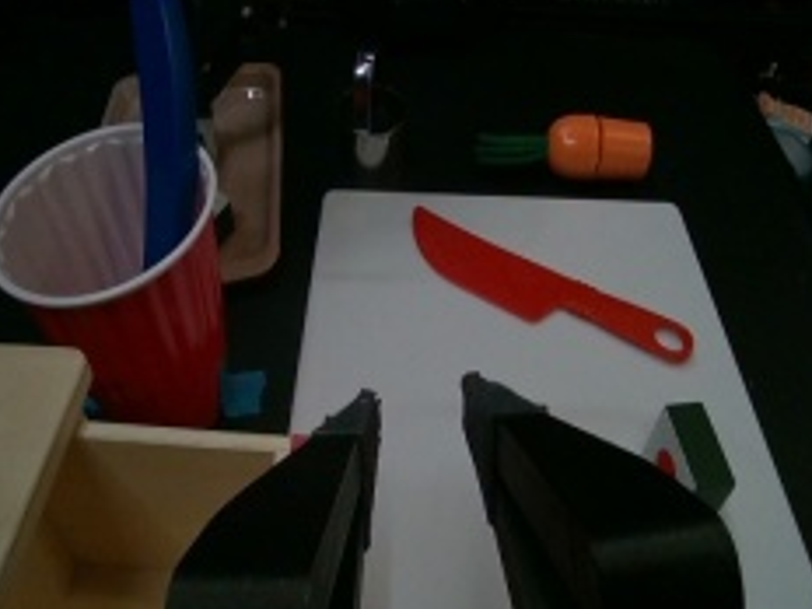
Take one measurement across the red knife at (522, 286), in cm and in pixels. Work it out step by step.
Real size ~ 17.1 cm
Edges: (417, 239), (686, 359)
Apparent size = sqrt((686 - 417)**2 + (359 - 239)**2) = 295 px
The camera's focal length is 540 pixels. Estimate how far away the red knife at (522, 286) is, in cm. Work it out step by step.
Distance = focal length * real size / apparent size = 540 * 17.1 / 295 = 31.3 cm
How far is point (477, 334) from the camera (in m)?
0.320
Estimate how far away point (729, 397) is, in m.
0.299
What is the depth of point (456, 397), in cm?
29.8
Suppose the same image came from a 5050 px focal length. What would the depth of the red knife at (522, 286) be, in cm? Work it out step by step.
Distance = focal length * real size / apparent size = 5050 * 17.1 / 295 = 292.7 cm
